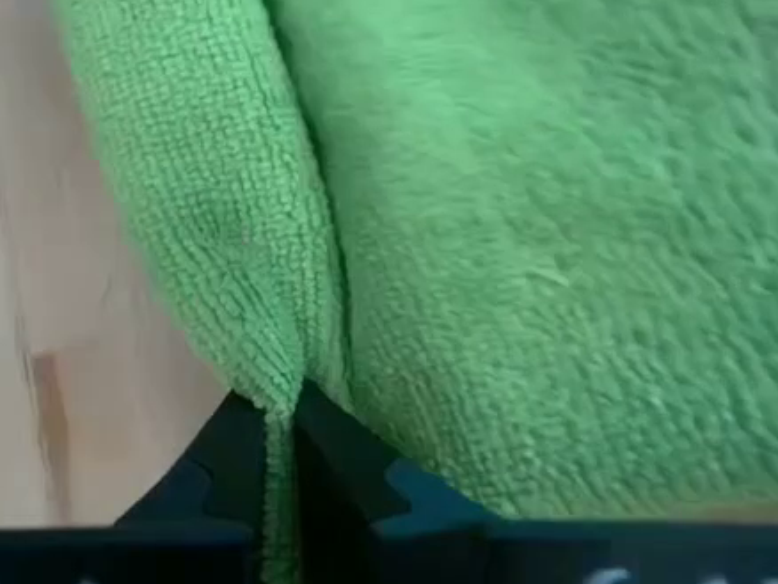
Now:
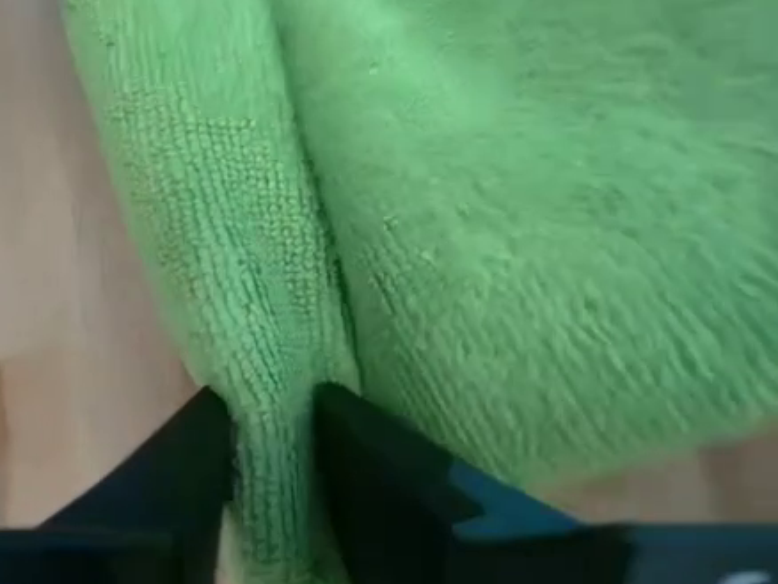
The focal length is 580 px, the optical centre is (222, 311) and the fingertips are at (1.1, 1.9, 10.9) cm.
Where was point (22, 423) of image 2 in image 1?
[79, 414]
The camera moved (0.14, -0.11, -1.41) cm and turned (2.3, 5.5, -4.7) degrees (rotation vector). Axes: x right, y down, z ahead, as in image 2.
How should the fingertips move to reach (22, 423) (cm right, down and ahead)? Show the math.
In image 1: (79, 414)
Lens distortion: small, but the parallax is too slight for a reliable depth
Depth ≈ 17.2 cm
Right of the camera = (x − centre x) × depth / focal length = (22 − 222) × 17.2 / 580 = -5.9 cm
Down from the camera = (y − centre y) × depth / focal length = (423 − 311) × 17.2 / 580 = 3.3 cm
Offset = (right, down, depth) − fingertips = (-5.9, 3.3, 17.2) − (1.1, 1.9, 10.9) = (-7.0, 1.4, 6.3) cm
Between the fingers? no
